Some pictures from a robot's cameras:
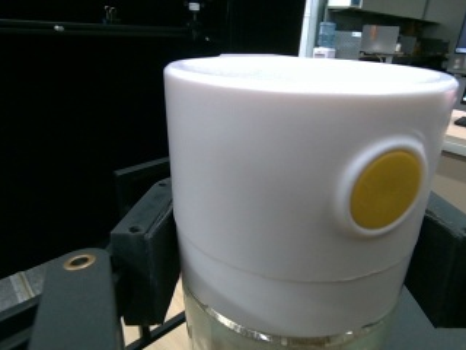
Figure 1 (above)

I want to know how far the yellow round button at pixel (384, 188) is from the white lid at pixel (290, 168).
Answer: 1.7 centimetres.
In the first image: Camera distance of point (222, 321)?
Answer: 7.0 centimetres.
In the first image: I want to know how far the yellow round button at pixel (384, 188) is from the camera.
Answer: 5.2 centimetres.
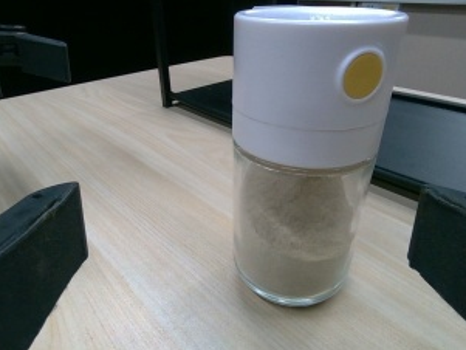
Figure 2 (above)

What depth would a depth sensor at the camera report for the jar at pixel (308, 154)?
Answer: 12.5 centimetres.
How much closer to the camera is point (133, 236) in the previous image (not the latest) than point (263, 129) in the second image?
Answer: 5.5 centimetres.
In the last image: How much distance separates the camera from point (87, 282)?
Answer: 18.8 centimetres.
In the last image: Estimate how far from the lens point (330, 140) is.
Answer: 12.2 centimetres.
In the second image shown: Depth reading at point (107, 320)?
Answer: 16.8 centimetres.
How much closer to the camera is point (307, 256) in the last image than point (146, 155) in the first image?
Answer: 128.0 centimetres.
